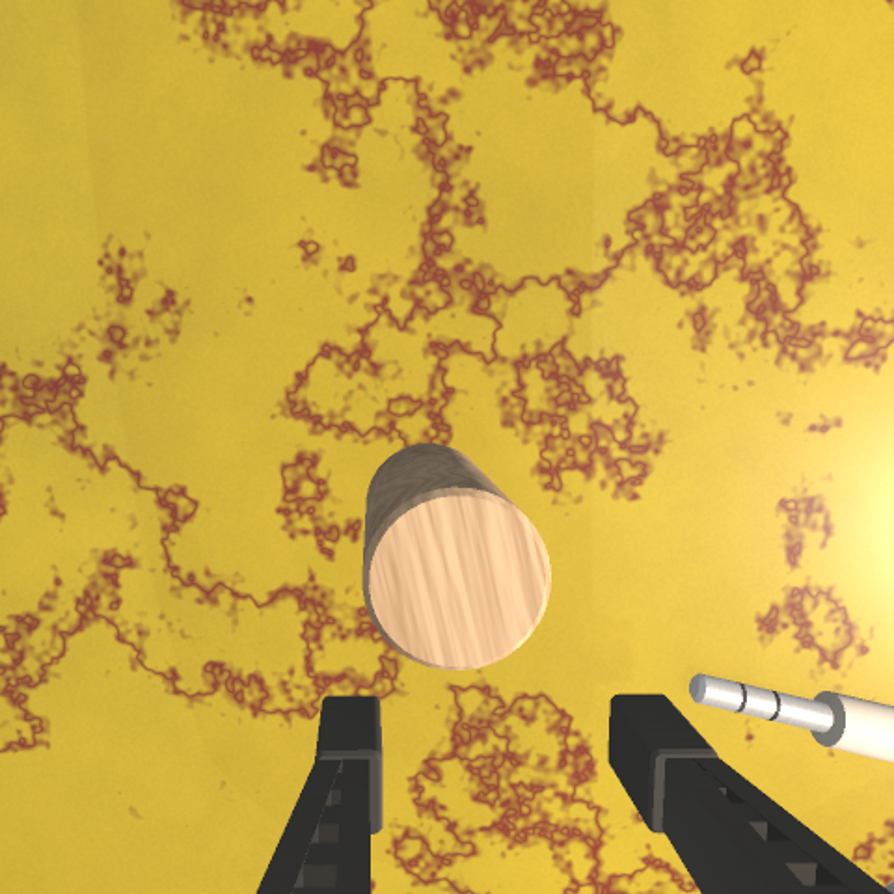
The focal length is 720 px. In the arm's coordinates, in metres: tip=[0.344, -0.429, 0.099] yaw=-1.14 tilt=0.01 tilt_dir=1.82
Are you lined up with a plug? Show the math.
Plug: at (842, 723)
Where the gripper would land: (455, 611)
Gap right in the image ~ 0.081 m
Gap up in the image ~ -0.021 m
Image right, in the arm's axes = (cos(yaw), sin(yaw)) = (cos(-1.14), sin(-1.14)) = (0.418, -0.909)
Image up, in the arm's axes = (-sin(yaw), cos(yaw)) = (0.909, 0.418)
Move = gap right * image right + gap up * image up = 0.081 * (0.418, -0.909) + (-0.021) * (0.909, 0.418) = (0.015, -0.082) m
New position = tip + move = (0.344, -0.429) + (0.015, -0.082) = (0.359, -0.511) m
Length of the move = sqrt(0.015**2 + (-0.082)**2) = 0.083 m
Lined up (within 0.02 m)? 0.083 >= 0.02, so no
